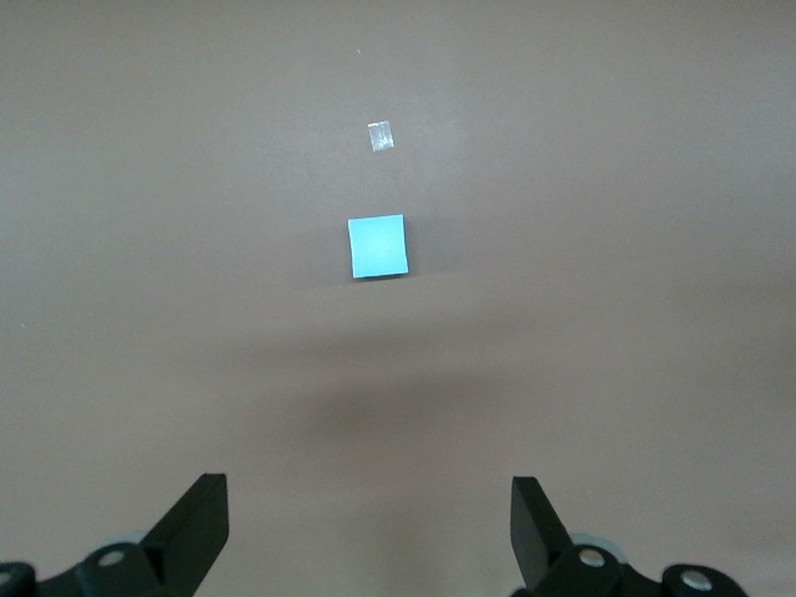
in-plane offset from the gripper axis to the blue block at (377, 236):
left: 1.8 cm, up: 10.4 cm
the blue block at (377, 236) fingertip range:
40.8 cm
